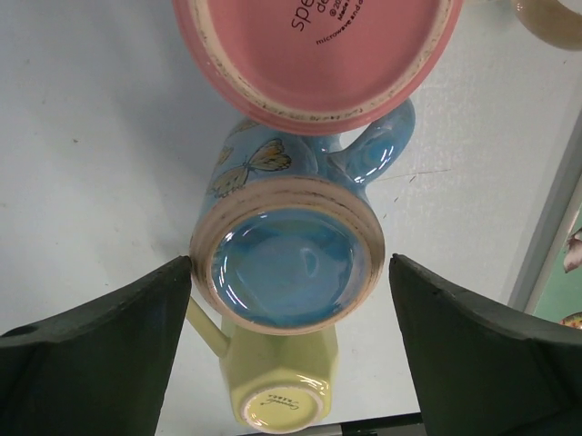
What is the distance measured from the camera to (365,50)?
0.106 metres

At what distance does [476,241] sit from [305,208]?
0.215m

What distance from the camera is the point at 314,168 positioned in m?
0.141

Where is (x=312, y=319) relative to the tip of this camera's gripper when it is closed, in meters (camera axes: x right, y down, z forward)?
(0.010, 0.028, 0.015)

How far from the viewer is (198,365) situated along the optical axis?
34.6 centimetres

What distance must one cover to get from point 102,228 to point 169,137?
91 millimetres

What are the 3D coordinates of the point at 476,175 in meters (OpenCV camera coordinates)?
(0.135, -0.033, 0.260)

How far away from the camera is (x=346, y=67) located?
0.355 feet

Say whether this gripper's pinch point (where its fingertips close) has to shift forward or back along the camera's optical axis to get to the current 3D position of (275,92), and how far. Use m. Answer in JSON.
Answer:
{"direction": "back", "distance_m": 0.039}

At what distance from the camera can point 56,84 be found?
210mm

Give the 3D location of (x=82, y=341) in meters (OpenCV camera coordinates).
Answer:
(-0.044, 0.025, 0.073)

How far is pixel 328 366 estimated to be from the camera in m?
0.207

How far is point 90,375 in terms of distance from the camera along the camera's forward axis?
7.6 cm

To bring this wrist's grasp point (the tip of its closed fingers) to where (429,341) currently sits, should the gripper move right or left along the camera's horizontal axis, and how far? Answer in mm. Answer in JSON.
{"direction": "right", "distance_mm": 42}

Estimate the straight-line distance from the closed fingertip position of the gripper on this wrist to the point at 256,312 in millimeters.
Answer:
30

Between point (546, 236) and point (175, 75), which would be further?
point (546, 236)

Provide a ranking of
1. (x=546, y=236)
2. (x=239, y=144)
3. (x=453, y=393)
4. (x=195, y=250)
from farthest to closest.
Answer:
(x=546, y=236) → (x=239, y=144) → (x=195, y=250) → (x=453, y=393)

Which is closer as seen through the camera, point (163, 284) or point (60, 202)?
point (163, 284)

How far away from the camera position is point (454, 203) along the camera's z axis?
271mm

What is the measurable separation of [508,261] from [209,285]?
0.882 feet

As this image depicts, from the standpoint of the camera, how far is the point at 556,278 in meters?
0.313

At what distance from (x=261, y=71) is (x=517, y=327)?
95 mm

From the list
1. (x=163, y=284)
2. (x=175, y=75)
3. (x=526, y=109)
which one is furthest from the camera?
(x=526, y=109)

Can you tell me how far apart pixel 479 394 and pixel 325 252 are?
0.255ft

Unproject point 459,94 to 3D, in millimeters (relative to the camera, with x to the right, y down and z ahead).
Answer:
(107, -82, 229)

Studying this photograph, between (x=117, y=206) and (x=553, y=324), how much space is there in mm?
256
